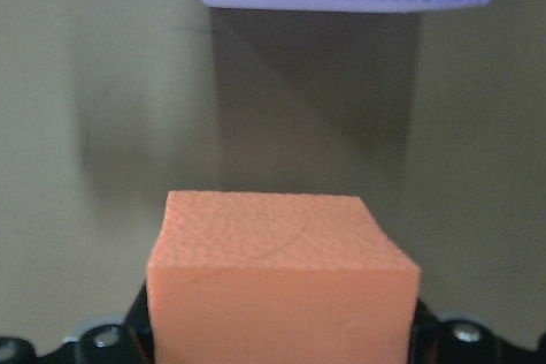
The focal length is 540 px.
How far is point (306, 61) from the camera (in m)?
0.169
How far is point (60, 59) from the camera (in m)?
0.168
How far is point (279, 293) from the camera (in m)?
0.113
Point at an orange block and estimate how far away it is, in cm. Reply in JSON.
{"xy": [282, 295], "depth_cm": 11.3}
